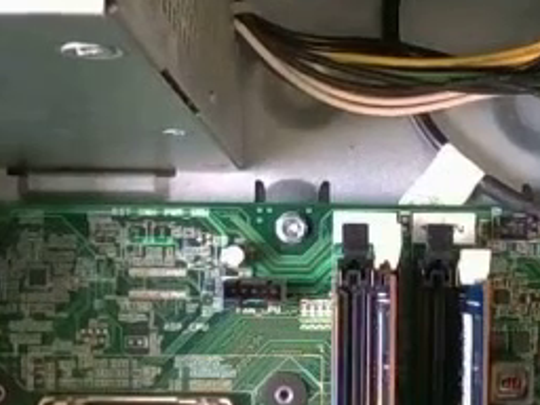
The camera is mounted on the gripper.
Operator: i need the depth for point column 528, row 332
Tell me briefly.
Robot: Its depth is about 8.4 inches.
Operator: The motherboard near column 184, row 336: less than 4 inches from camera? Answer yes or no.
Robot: no
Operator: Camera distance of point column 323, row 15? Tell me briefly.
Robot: Somewhere near 9.0 inches.
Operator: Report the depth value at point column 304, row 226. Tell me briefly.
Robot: Roughly 8.5 inches from the viewpoint.
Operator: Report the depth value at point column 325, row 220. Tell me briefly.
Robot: It's roughly 8.6 inches from the lens.
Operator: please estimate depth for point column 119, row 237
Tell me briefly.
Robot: I'd say 8.6 inches.
